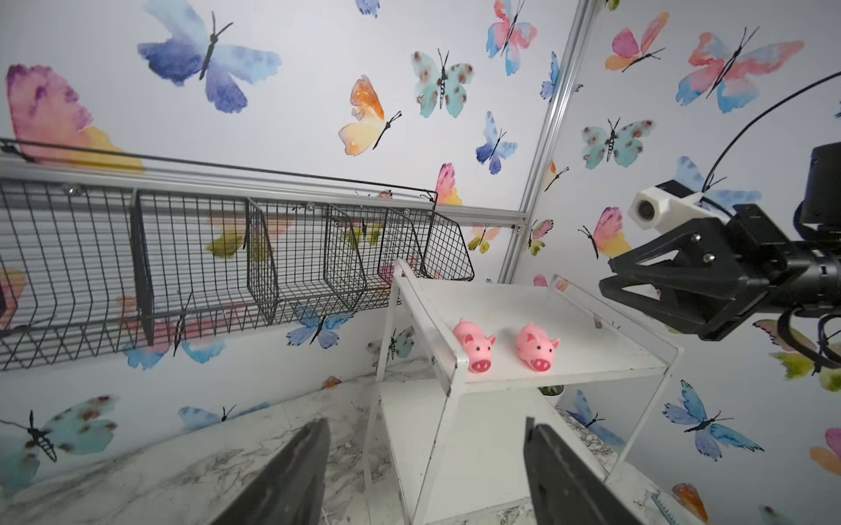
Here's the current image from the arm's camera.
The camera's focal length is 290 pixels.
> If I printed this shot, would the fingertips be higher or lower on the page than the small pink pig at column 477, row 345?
Lower
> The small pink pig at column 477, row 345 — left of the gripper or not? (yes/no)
No
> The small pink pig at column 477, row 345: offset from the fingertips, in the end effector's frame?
4.5 cm to the right, 7.9 cm down, 13.2 cm forward
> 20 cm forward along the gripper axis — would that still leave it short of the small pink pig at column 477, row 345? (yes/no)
No
